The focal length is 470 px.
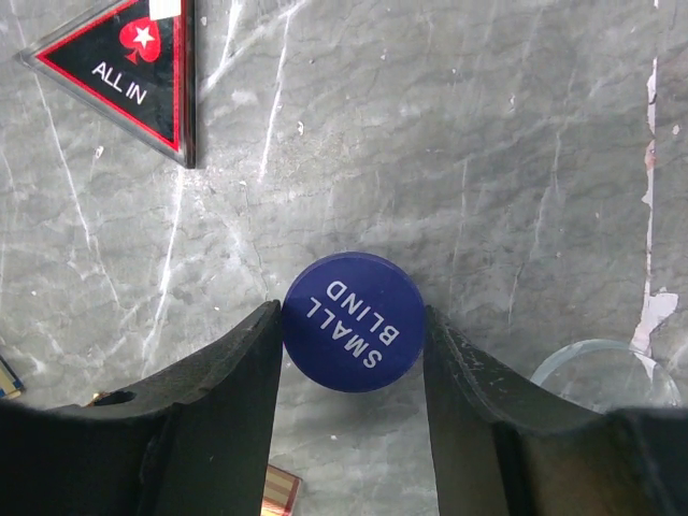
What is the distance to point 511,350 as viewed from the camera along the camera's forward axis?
176 millimetres

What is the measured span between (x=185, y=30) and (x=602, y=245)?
16.8 cm

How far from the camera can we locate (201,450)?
76 mm

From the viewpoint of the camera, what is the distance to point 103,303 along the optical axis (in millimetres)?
191

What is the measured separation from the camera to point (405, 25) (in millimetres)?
160

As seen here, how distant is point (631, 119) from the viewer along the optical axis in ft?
0.51

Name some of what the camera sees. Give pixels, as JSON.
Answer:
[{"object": "clear disc", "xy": [602, 376]}]

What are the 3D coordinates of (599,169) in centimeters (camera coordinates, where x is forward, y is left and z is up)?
(16.1, -9.2, 3.2)

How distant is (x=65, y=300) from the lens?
0.631 feet

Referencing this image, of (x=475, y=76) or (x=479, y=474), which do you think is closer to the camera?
(x=479, y=474)

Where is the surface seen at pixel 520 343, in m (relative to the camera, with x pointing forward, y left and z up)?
(0.175, -0.069, -0.033)

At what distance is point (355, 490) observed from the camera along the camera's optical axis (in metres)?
0.19

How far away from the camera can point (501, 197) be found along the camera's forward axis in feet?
0.55

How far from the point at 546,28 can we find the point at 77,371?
223 mm

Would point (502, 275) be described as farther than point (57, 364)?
No

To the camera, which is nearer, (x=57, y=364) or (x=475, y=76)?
(x=475, y=76)

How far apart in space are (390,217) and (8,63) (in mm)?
151

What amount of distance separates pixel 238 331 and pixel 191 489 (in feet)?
0.16
